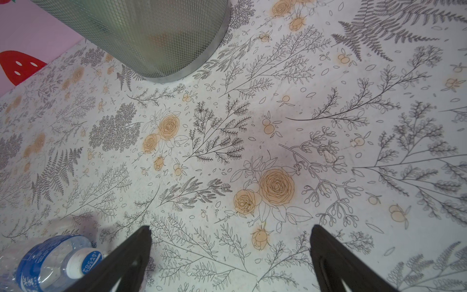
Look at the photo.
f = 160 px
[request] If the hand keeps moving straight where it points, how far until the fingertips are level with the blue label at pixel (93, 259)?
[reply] roughly 6.4 centimetres
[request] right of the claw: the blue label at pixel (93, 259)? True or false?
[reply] false
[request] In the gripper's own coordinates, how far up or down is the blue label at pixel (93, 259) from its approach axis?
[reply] 13.3 centimetres down
